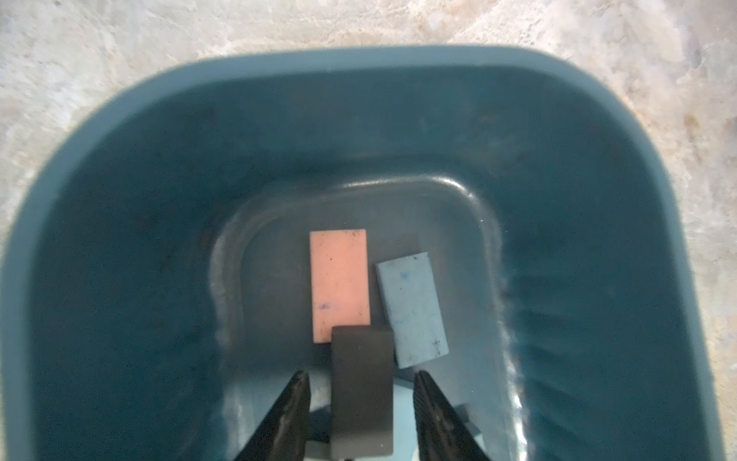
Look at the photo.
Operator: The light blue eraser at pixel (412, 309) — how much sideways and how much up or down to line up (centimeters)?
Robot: The move is 2.2 centimeters to the right and 0.8 centimeters up.
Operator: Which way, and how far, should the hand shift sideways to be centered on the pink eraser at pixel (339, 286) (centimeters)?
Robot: That's 1.0 centimeters to the left.
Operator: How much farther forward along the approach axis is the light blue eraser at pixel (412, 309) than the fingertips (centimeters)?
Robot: Approximately 2.6 centimeters.
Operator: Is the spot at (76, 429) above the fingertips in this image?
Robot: No.
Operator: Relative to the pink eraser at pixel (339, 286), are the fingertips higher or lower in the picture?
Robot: In the picture, the fingertips appear lower than the pink eraser at pixel (339, 286).
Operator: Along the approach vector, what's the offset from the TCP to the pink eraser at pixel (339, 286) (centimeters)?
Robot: Looks like 2.7 centimeters.
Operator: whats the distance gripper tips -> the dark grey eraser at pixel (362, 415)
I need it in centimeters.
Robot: Around 1.6 centimeters to the dark grey eraser at pixel (362, 415).
